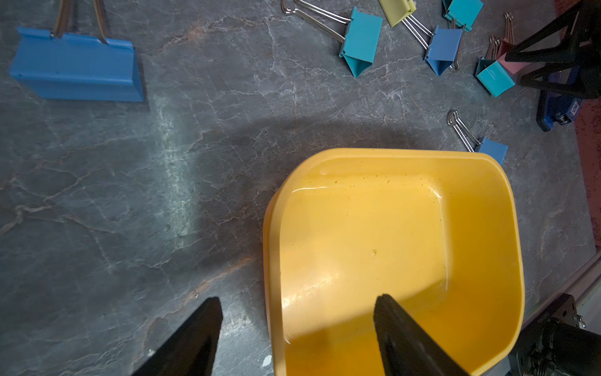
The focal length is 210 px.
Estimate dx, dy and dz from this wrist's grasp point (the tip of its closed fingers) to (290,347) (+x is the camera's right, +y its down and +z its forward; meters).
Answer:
(-0.006, 0.070, 0.073)

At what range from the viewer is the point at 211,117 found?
16.2 cm

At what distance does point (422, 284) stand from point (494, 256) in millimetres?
75

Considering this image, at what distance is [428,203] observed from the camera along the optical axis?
0.243m

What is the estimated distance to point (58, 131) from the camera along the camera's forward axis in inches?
5.01

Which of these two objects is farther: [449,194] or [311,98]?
[449,194]

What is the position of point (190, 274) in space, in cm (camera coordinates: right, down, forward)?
(-7.7, 5.9, 15.0)

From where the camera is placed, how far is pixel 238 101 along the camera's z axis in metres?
0.171

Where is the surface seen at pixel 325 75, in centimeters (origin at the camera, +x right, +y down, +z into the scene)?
(2.6, -10.1, 20.5)

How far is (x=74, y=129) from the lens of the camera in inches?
5.13

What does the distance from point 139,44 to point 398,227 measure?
0.872 feet

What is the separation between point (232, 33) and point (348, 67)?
0.115m

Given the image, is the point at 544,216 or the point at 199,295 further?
the point at 544,216

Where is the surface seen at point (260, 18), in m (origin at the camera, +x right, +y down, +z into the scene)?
(-0.033, -0.136, 0.182)

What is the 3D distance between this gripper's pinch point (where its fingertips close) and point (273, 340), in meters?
0.028

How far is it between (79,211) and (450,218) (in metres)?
0.335

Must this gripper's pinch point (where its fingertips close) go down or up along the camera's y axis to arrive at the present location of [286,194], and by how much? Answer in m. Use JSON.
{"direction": "up", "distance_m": 0.046}

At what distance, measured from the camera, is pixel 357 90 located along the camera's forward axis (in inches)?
8.66

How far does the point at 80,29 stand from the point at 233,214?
14.7 cm

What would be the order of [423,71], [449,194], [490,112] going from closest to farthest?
[449,194] < [423,71] < [490,112]

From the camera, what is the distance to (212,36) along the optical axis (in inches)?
6.53

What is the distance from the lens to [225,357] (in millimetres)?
155

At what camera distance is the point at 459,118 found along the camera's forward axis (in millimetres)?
288

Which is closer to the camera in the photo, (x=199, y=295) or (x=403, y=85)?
(x=199, y=295)

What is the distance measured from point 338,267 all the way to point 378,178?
0.301 ft

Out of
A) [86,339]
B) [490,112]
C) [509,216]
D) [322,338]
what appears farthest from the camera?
[490,112]

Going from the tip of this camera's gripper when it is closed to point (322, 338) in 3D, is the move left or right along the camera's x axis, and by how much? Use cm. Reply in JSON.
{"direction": "right", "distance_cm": 2.0}
